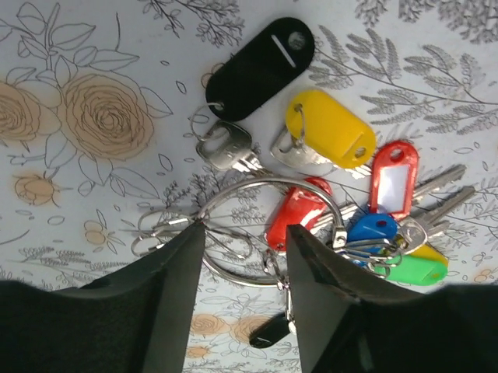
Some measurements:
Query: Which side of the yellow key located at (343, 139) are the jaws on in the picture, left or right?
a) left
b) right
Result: a)
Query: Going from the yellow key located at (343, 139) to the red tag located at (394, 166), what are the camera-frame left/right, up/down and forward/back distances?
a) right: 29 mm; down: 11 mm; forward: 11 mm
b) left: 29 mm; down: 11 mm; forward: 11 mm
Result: a)
